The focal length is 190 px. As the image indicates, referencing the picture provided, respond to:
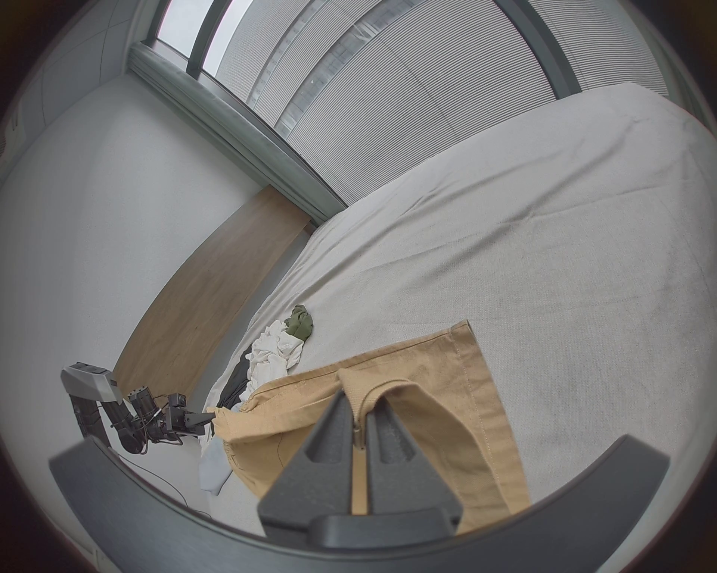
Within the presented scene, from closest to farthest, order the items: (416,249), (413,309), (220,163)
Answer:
1. (413,309)
2. (416,249)
3. (220,163)

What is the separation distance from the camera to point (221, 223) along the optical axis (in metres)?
0.983

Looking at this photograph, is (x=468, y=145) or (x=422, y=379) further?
(x=468, y=145)

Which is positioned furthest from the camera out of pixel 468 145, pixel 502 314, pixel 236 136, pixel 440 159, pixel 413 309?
pixel 236 136

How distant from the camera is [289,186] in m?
1.125

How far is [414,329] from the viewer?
9.81 inches

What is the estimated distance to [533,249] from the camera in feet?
0.598

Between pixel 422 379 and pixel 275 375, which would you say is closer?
pixel 422 379

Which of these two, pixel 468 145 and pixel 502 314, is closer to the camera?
pixel 502 314

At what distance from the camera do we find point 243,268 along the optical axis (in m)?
0.976

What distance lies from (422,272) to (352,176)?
102.1cm

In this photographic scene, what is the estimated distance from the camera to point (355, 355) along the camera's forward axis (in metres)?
0.298

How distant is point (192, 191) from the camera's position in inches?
34.46

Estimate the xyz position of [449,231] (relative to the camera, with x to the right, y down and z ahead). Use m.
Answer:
(0.164, -0.100, 0.318)

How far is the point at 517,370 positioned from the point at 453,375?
0.061 meters

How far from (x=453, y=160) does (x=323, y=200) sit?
0.845 meters

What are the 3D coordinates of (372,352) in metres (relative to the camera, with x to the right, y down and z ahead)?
(0.022, 0.090, 0.262)

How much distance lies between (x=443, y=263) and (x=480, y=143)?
54.4cm

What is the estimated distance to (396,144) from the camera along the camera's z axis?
0.850 meters

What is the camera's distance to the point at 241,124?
0.820m

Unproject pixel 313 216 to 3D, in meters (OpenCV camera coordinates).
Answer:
(-0.306, -0.495, 1.293)

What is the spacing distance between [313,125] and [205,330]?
4.087ft

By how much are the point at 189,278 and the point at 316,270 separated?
2.299 feet
